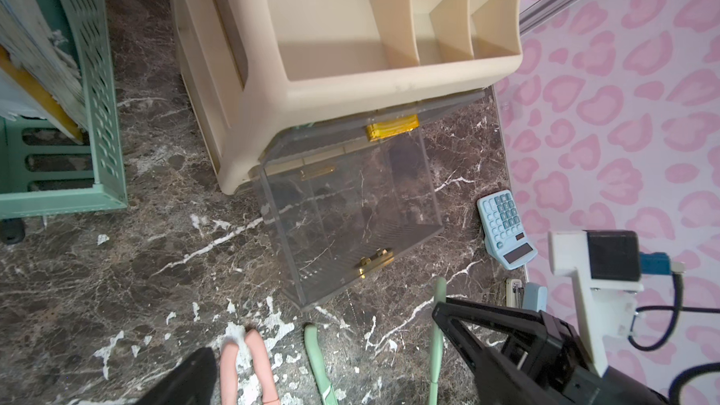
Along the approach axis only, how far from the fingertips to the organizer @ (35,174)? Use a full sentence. Measured along the approach axis, the fingertips are short of the organizer @ (35,174) by 176 millimeters.
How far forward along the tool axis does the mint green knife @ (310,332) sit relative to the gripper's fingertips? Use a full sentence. The gripper's remaining advance to be level with the mint green knife @ (310,332) is 188 millimeters.
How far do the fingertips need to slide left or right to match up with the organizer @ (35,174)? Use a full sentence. The arm's lateral step to align the jaws with the organizer @ (35,174) is 290 millimeters to the left.
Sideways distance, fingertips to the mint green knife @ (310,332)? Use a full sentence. The side-to-side move that centers the gripper on the mint green knife @ (310,332) is 46 millimeters to the left.
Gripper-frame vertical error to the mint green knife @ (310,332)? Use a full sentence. In the gripper's own frame, the vertical correction needed to align with the mint green knife @ (310,332) is 210 millimeters down.
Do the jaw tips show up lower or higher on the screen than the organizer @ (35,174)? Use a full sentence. The jaw tips are lower in the photo.
